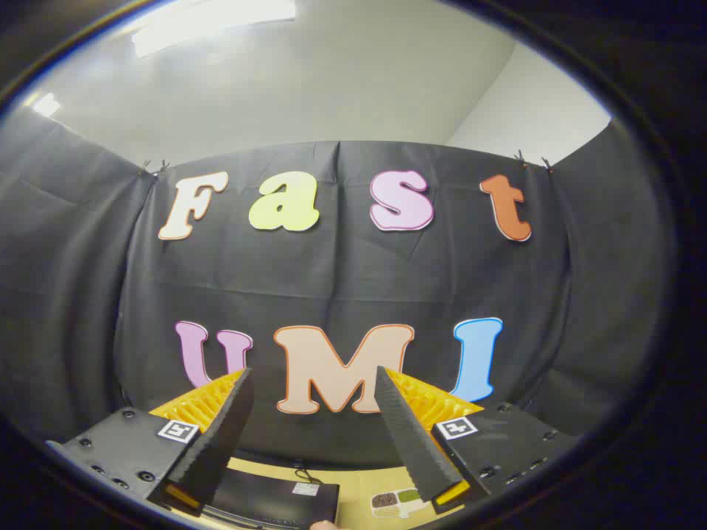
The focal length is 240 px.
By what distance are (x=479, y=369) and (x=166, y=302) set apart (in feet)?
3.302

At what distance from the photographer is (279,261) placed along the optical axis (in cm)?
64.4

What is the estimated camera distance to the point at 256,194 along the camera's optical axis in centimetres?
72.8

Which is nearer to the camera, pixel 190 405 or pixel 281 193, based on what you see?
pixel 190 405

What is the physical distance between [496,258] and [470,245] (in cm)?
10.2

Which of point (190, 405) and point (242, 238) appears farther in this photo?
point (242, 238)

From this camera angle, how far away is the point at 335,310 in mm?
601

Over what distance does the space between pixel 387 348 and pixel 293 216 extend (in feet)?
1.639

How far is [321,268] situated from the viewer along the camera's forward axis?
0.633m

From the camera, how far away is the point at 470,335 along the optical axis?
58.9 cm

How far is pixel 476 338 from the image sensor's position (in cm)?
58.7

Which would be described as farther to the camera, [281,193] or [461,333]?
[281,193]

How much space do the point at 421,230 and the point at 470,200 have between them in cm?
23.2

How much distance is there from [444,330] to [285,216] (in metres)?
0.581

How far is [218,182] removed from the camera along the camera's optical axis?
76.1 cm

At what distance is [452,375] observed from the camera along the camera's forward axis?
56.0 cm

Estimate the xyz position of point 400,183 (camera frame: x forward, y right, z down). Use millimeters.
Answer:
(726, 156, -297)

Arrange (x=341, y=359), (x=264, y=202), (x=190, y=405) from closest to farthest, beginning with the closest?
(x=190, y=405) < (x=341, y=359) < (x=264, y=202)

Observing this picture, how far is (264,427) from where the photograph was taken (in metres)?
0.514

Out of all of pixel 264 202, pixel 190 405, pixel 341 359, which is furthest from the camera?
pixel 264 202

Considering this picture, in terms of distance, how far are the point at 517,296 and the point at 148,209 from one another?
1459 mm

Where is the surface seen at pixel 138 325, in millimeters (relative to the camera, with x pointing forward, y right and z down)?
(578, -752, 244)

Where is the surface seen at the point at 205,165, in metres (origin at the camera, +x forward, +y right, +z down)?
(0.809, -0.608, -0.500)
